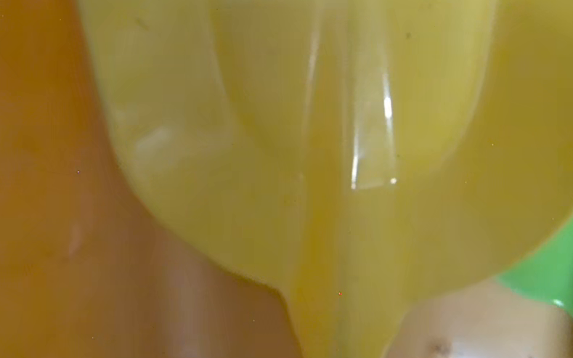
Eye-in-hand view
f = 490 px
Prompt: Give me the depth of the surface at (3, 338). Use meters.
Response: 0.081 m

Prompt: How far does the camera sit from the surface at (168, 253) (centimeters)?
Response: 9.6 cm

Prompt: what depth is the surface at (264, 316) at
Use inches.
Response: 3.9 in

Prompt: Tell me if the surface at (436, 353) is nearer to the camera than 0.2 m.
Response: Yes

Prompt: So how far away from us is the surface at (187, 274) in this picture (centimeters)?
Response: 9.7 cm

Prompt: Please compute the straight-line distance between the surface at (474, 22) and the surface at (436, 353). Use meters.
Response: 0.061 m

